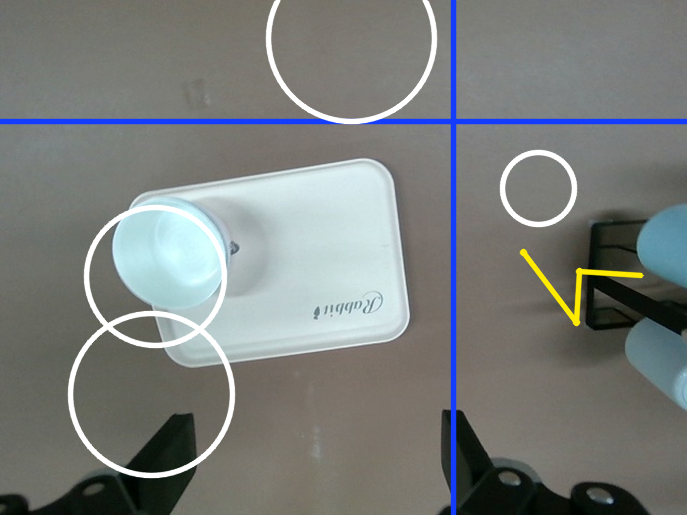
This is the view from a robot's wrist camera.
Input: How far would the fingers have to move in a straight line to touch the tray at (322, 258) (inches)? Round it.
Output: 13 inches
